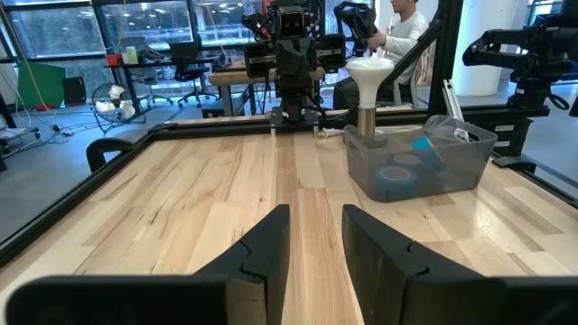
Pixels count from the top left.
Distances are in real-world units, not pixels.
How far from the spot at pixel (16,71) is the spot at pixel (506,19)?
Around 6.11 m
How far from the spot at pixel (386,125) is the spot at pixel (500,215)?
Around 0.40 m
How far from the spot at pixel (545,141) is the spot at pixel (201,89)?
Around 4.19 m
the depth at the spot at pixel (109,16)?
Around 4.05 m
Depth to the spot at pixel (545,141), please.
Around 2.78 m
What's the z-distance of the spot at pixel (386,125) from the camera?
Around 0.75 m
Along the viewing direction, how far away is the spot at pixel (506,19)?
Around 3.38 m
